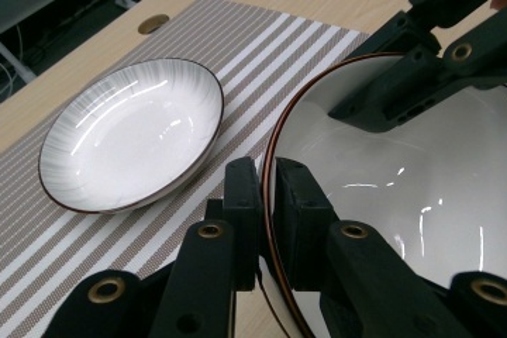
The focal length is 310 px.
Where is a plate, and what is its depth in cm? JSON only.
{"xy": [133, 133], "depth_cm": 30.8}
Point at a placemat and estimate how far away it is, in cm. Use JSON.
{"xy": [23, 247], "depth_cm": 26.9}
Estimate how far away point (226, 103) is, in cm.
31.1
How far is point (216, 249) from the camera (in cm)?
6.2
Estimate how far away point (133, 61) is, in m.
0.399
